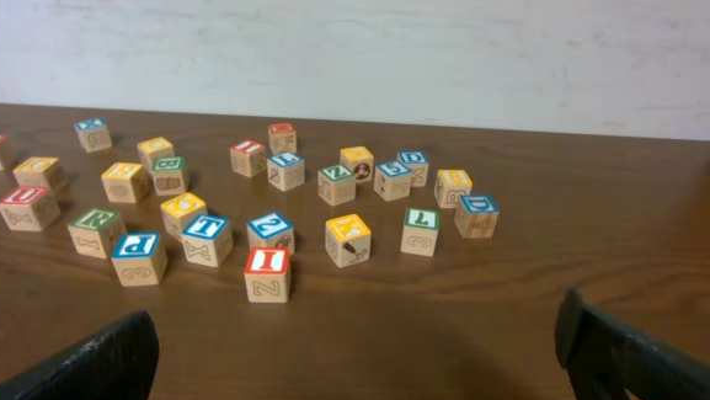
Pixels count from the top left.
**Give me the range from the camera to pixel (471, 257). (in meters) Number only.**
0.357

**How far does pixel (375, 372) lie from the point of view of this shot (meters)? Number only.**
0.259

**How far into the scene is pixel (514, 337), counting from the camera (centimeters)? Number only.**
28.7

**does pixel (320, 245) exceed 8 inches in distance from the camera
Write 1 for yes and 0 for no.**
1

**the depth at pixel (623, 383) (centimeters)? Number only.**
7.5

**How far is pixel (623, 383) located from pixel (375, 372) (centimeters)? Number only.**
20.4

